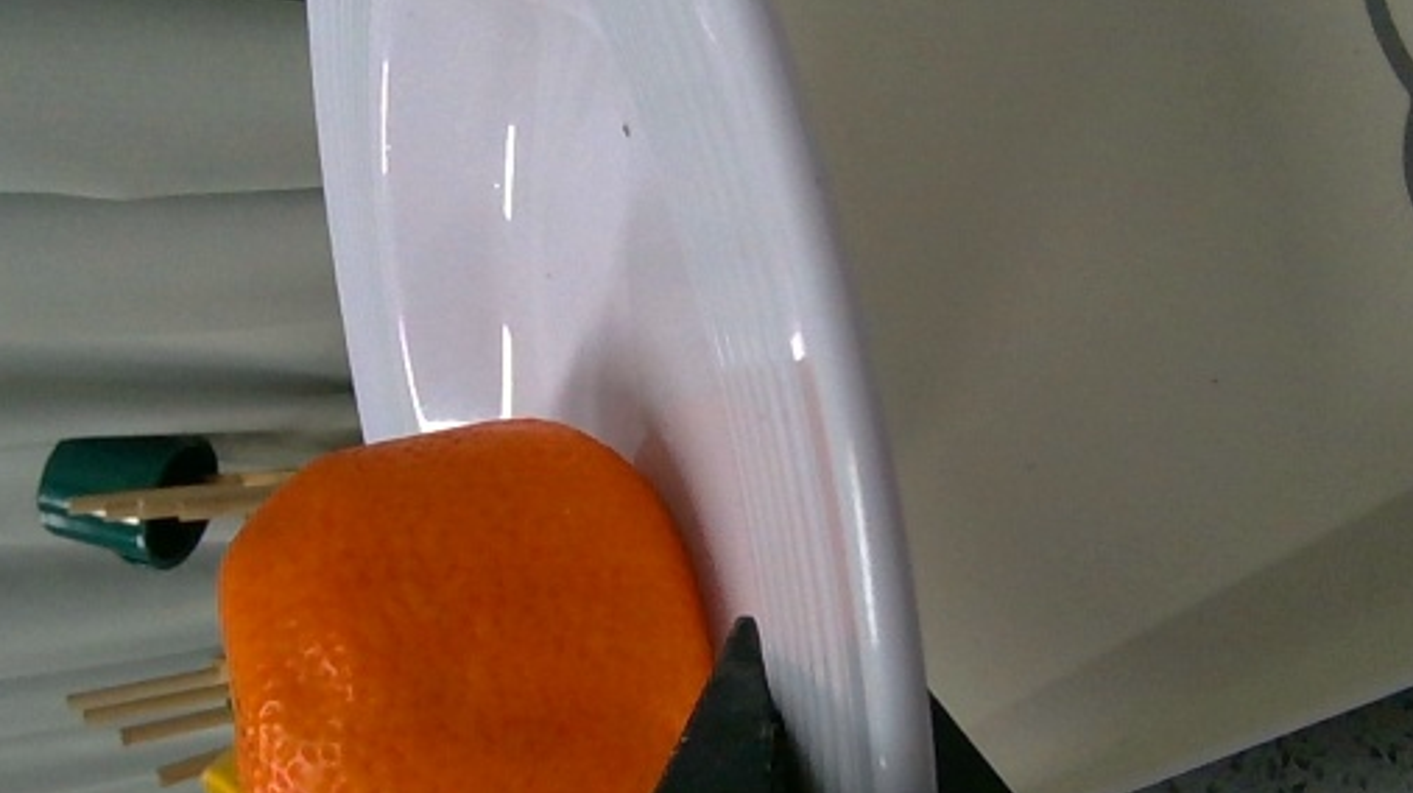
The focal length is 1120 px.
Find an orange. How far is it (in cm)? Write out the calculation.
Position in the image: (467, 643)
Endpoints: (237, 708), (703, 618)
Apparent span = √((703 - 237)² + (708 - 618)²) = 475 px
Physical span ≈ 5.5 cm
Distance from the camera = focal length × physical span / apparent span = 1120 × 5.5 / 475 = 13.0 cm
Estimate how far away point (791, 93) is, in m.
0.07
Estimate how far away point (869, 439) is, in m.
0.07
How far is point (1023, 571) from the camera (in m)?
0.19
